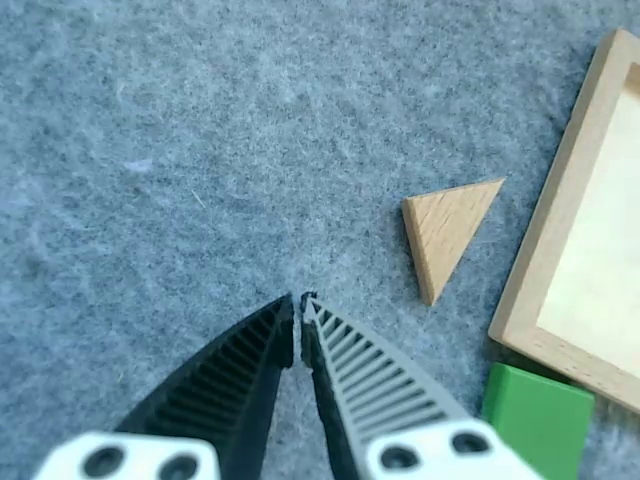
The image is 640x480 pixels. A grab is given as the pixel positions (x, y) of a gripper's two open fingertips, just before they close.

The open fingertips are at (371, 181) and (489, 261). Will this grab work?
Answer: Yes

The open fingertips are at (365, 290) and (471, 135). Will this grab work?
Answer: No

